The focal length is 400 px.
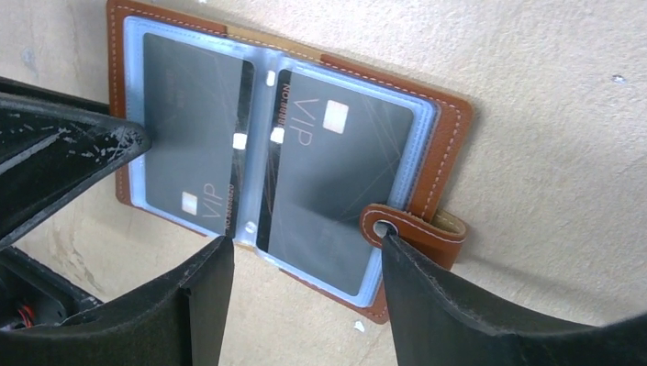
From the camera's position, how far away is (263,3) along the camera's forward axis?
0.16 m

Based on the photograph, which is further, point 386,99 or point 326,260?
point 326,260

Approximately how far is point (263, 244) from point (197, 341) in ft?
0.29

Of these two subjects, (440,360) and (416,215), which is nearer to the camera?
(440,360)

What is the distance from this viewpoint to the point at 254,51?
0.510 feet

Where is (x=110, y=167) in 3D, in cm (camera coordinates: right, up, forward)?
(-9.3, 0.7, 17.1)

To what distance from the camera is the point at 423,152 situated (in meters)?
0.14

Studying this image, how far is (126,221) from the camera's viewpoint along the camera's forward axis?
252mm

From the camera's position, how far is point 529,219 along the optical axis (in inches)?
5.38

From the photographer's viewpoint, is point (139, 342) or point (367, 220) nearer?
point (139, 342)

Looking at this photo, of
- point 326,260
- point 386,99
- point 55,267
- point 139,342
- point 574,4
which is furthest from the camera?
point 55,267

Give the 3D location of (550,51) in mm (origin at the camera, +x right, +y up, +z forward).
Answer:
(66, 38, 119)

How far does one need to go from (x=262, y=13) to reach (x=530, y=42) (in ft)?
0.32

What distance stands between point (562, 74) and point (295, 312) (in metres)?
0.16

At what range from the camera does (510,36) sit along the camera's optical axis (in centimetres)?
12.3

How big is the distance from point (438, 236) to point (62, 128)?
0.15 metres

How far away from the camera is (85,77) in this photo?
0.22m

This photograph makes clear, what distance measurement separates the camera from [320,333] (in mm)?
202

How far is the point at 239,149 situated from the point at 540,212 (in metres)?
0.12

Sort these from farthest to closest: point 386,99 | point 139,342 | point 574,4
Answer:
point 386,99
point 574,4
point 139,342

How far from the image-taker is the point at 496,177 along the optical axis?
0.14m

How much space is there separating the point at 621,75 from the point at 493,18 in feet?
0.13

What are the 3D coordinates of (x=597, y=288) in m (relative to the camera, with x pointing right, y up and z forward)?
(0.092, -0.035, 0.133)
